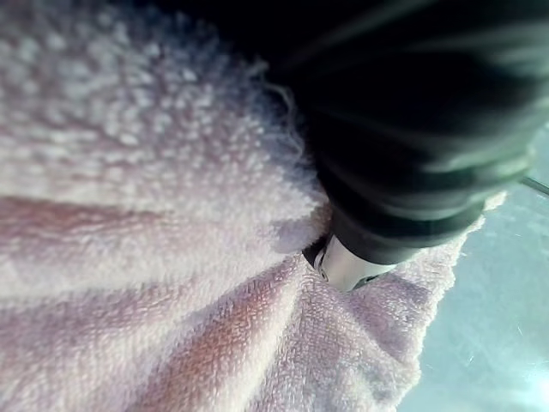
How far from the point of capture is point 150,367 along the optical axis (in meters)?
0.082

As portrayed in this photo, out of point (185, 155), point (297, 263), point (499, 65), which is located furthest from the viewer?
point (297, 263)

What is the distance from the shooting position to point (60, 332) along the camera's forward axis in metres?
0.076

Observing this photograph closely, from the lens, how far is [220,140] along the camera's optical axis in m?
0.067

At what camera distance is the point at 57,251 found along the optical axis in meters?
0.065

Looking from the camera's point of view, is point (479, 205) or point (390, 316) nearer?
point (479, 205)

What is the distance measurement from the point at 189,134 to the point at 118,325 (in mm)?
58

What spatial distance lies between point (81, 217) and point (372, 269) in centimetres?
7.9

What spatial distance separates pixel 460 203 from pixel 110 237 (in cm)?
9.0

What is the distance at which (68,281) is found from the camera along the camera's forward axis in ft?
0.238

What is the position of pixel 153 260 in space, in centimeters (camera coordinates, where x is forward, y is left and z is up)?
(7.9, 3.9, -1.4)

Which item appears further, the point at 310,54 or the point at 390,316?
the point at 390,316

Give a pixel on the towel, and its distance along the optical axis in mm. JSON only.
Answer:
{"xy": [172, 215], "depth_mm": 75}

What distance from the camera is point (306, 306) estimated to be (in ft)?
0.356

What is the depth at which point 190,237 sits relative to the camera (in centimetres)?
8.0

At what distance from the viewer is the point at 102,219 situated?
2.62 inches

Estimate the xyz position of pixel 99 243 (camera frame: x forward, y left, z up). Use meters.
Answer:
(0.069, 0.048, -0.008)
